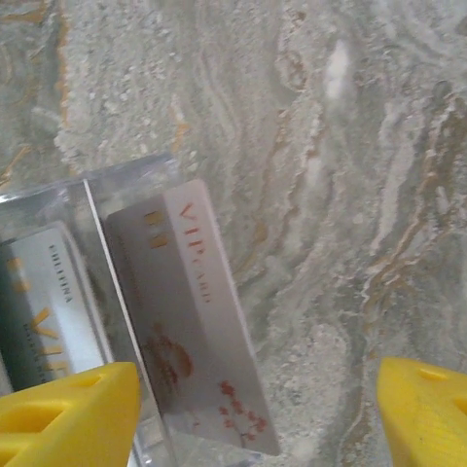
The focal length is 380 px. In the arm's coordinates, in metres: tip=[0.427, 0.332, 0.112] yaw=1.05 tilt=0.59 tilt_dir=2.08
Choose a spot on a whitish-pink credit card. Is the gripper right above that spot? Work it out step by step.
Whitish-pink credit card: pixel (171, 267)
Where the gripper would land: (241, 362)
Error right in the image: about -0.017 m
Error up in the image: about 0.027 m
Image right, in the arm's axes = (cos(yaw), sin(yaw)) = (cos(1.05), sin(1.05)) = (0.498, 0.867)
Image up, in the arm's axes = (-sin(yaw), cos(yaw)) = (-0.867, 0.498)
Move = error right * image right + error up * image up = -0.017 * (0.498, 0.867) + 0.027 * (-0.867, 0.498) = (-0.032, -0.001) m
New position = tip + move = (0.427, 0.332) + (-0.032, -0.001) = (0.395, 0.331) m
Length of the move = sqrt((-0.032)^2 + (-0.001)^2) = 0.032 m
Lined up (within 0.02 m)? 0.032 >= 0.02, so no
